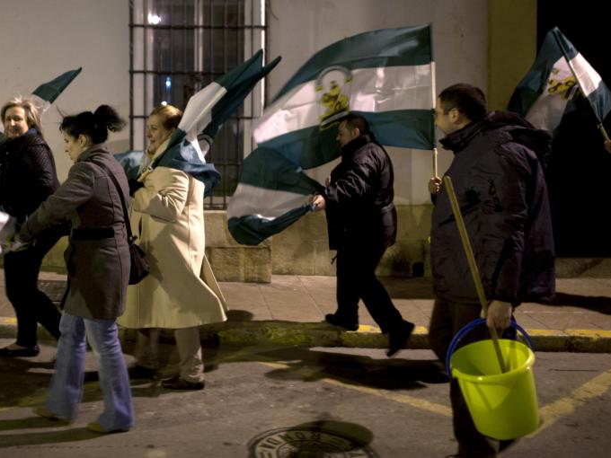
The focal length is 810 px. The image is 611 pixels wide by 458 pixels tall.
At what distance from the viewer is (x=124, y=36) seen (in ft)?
29.1

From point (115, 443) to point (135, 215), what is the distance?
5.01 feet

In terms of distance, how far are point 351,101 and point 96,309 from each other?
274 cm

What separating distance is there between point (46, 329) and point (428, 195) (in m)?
4.85

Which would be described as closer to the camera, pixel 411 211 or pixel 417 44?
pixel 417 44

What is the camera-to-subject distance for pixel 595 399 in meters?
5.14

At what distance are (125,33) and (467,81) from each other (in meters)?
3.82

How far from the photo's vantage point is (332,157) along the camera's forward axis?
6.27 metres

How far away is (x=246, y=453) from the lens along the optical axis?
409 cm

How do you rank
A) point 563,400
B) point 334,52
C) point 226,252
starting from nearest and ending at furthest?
point 563,400
point 334,52
point 226,252

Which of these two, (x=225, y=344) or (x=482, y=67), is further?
(x=482, y=67)

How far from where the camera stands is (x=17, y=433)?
14.1ft

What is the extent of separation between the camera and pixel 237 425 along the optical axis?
14.7ft

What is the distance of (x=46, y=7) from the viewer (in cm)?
881

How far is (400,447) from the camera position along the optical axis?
4.24 m

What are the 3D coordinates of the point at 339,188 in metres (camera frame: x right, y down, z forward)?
(0.24, -0.29, 5.73)

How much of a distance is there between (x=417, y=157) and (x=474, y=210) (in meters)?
5.53

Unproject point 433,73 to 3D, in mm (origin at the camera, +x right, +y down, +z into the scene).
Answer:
(919, -1120, 5854)

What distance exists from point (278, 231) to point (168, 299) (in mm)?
1313

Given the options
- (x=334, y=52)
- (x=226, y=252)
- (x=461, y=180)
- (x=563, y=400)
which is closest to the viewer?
(x=461, y=180)

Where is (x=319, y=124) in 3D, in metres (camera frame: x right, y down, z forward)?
(0.10, -0.78, 6.09)

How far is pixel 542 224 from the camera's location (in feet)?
12.0

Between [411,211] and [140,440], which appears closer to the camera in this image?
[140,440]
